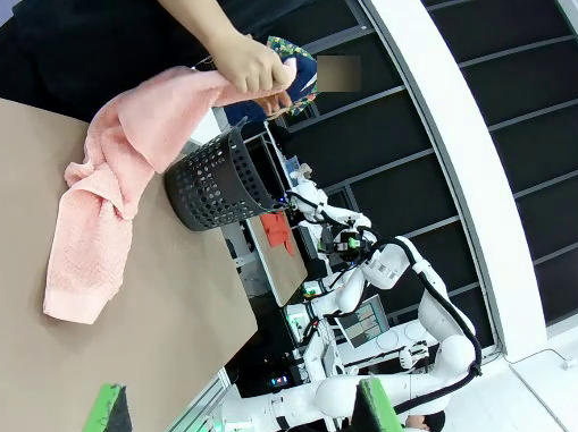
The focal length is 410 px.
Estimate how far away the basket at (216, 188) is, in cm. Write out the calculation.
Real size ≈ 20.6 cm
Opposite edges: (196, 151), (237, 222)
Size in the image = sqrt((237 - 196)^2 + (222 - 151)^2) = 82 px
Distance = focal length * real size / size in the image = 410 * 20.6 / 82 = 103.0 cm
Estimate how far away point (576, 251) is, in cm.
384.9
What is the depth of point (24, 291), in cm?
47.7
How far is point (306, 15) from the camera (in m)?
4.424
